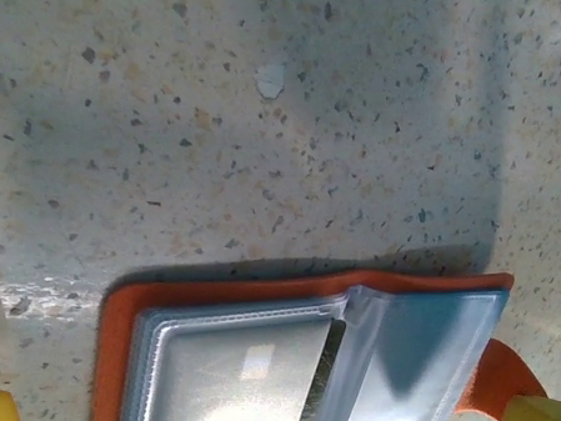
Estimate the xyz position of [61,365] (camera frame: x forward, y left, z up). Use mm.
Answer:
(111, 52, -37)

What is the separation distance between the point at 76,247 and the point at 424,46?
0.330 feet

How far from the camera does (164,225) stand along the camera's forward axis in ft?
0.366

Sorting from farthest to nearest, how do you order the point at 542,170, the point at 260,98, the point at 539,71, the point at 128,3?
the point at 542,170 → the point at 539,71 → the point at 260,98 → the point at 128,3

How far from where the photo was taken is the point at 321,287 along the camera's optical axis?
13.8 centimetres

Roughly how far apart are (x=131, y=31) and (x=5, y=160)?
0.034m

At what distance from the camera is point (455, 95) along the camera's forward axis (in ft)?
0.477

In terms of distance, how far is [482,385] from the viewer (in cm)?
20.1

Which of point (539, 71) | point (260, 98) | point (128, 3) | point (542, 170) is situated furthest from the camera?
point (542, 170)

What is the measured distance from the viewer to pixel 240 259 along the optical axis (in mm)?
127

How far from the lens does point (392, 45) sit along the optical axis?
127 mm

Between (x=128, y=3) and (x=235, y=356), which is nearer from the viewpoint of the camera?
(x=128, y=3)

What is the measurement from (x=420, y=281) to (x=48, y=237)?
11.2cm

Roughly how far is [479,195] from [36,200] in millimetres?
138

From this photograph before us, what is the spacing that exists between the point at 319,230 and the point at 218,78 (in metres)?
0.053

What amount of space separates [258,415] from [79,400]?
5.0 centimetres

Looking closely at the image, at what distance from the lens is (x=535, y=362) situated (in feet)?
0.824

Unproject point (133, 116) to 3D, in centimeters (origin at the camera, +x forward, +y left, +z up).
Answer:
(9.9, 3.0, 1.9)

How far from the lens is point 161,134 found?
0.340 ft

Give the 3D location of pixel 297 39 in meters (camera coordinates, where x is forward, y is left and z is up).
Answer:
(0.112, -0.004, 0.038)

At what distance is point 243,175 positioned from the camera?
0.118 meters

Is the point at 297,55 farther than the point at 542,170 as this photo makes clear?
No

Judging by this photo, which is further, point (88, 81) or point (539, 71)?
point (539, 71)
